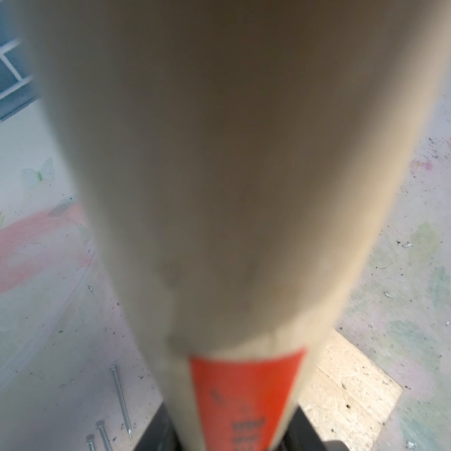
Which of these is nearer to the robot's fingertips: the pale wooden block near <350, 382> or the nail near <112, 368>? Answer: the pale wooden block
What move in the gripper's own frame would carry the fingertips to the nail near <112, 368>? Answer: left by 0.110 m; down by 0.122 m; forward by 0.102 m
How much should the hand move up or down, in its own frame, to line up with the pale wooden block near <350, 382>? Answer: down by 0.093 m
